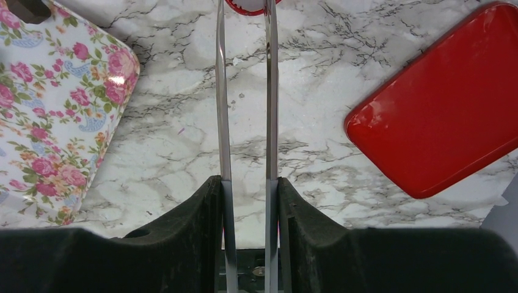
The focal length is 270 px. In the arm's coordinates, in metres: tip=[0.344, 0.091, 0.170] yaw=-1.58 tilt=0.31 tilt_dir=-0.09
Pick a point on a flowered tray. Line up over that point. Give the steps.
Flowered tray: at (69, 68)
Spot straight below the gripper: (252, 87)
Error right in the picture ≈ -0.181 m
Error up in the picture ≈ 0.025 m
Picture right, in the arm's axes = (cos(yaw), sin(yaw)) = (cos(-1.58), sin(-1.58)) = (-0.009, -1.000)
Picture up, in the arm's axes = (-sin(yaw), cos(yaw)) = (1.000, -0.009)
Move = error right × picture right + error up × picture up = -0.181 × (-0.009, -1.000) + 0.025 × (1.000, -0.009) = (0.027, 0.181) m
New position = tip + move = (0.344, 0.091) + (0.027, 0.181) = (0.371, 0.272) m
Length of the move = √(0.027² + 0.181²) = 0.183 m
Lined up before moving (within 0.02 m)? 0.183 ≥ 0.02, so no
